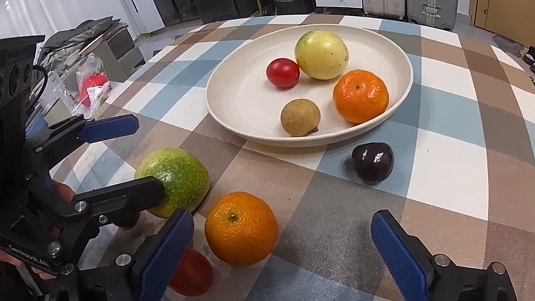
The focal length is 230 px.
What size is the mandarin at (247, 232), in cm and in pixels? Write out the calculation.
Real size ~ 3.9 cm
Endpoints: (208, 212), (274, 247)
Apparent size = sqrt((274 - 208)**2 + (247 - 212)**2) = 75 px
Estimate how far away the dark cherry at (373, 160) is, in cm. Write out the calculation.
Real size ~ 2.5 cm
Endpoints: (369, 142), (379, 183)
Apparent size = sqrt((379 - 369)**2 + (183 - 142)**2) = 42 px
Depth = focal length * real size / apparent size = 230 * 2.5 / 42 = 13.7 cm
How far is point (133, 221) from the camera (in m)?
0.151
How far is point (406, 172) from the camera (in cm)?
13.9
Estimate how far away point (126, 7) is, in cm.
234.4
